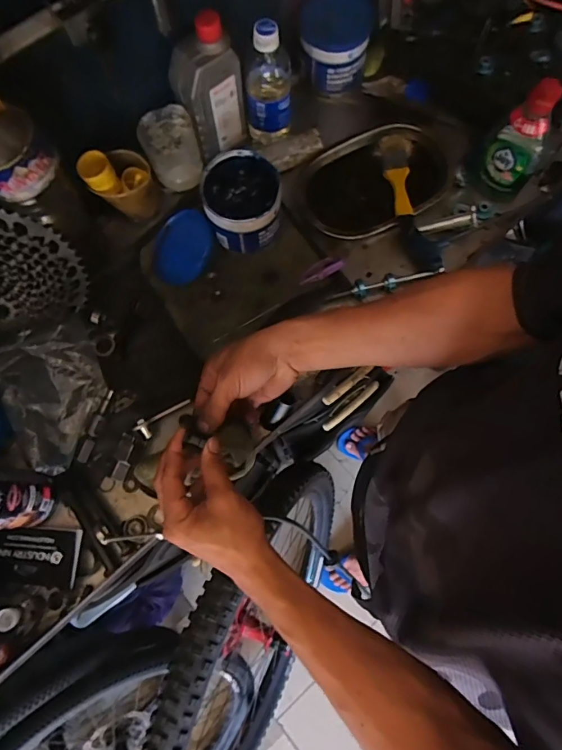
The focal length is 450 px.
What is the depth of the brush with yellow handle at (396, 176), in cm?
62.9
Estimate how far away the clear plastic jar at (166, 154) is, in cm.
61.4
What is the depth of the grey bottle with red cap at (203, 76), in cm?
58.5
